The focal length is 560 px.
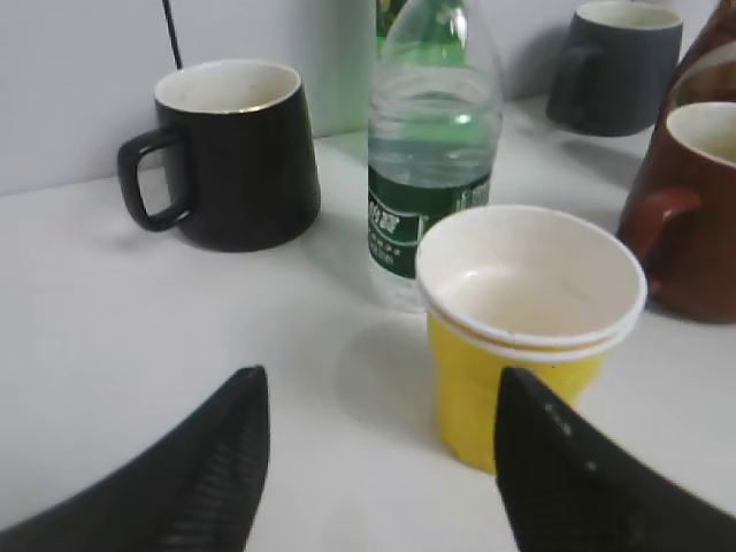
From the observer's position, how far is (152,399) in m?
0.244

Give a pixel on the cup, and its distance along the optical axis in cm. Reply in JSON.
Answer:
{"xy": [489, 385], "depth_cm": 18.6}

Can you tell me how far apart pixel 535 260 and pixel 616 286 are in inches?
1.37

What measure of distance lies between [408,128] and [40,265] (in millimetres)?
229

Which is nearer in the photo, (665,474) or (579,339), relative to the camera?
(579,339)

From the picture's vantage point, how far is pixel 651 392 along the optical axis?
0.245m

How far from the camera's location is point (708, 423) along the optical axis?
23.1cm

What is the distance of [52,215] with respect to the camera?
36.6 centimetres

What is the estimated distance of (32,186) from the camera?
391mm

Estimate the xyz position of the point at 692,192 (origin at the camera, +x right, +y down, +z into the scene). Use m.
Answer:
(0.143, -0.028, 0.252)

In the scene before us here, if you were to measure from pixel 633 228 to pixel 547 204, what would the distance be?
0.119m

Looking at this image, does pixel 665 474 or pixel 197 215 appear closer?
pixel 665 474

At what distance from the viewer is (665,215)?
24.6 centimetres

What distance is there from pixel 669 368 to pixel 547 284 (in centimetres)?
8.8

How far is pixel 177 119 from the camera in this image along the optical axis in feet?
0.953

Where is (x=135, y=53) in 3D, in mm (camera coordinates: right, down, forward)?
(-152, -133, 373)

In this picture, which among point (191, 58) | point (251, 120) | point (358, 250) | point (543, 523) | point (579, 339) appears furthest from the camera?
point (191, 58)

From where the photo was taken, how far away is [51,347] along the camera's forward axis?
0.887ft
